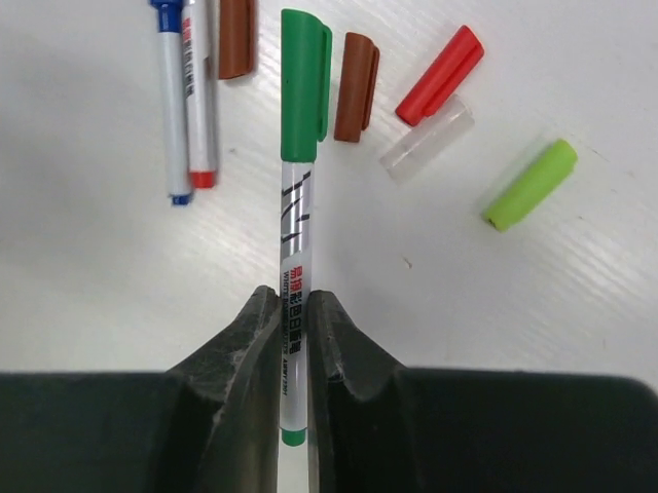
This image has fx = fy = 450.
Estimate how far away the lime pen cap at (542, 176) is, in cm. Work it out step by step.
Physical size: about 4.1 cm
Opposite edges: (494, 225), (571, 148)
Apparent size = sqrt((571 - 494)^2 + (225 - 148)^2) = 109 px
Distance from the camera = focal length * physical size / apparent size = 450 * 4.1 / 109 = 16.9 cm
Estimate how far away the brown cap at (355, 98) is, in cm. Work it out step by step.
Physical size: about 4.0 cm
Opposite edges: (351, 142), (363, 36)
Apparent size = sqrt((363 - 351)^2 + (142 - 36)^2) = 107 px
Distance from the camera = focal length * physical size / apparent size = 450 * 4.0 / 107 = 16.8 cm
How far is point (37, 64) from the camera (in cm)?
19.2
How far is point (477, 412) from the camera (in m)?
0.031
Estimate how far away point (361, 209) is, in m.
0.193
